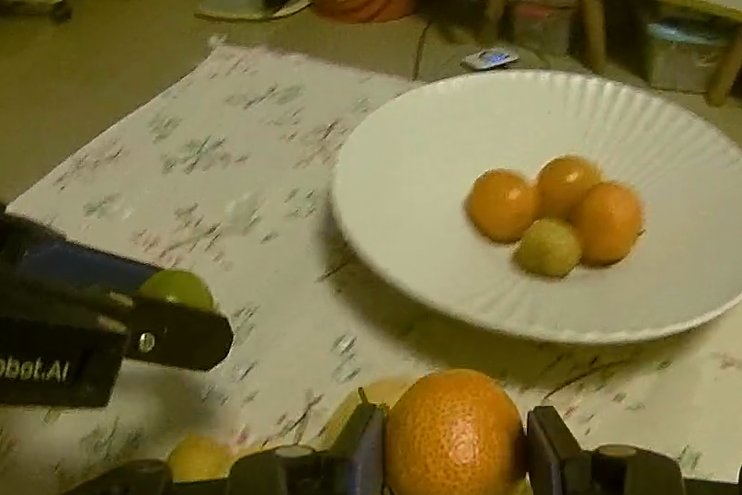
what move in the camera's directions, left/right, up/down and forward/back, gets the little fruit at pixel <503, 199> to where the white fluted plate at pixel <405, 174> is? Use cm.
4.8 left, 1.5 up, 2.1 forward
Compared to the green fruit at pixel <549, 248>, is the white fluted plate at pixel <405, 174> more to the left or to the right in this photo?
left
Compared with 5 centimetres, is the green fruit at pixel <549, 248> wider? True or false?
False.
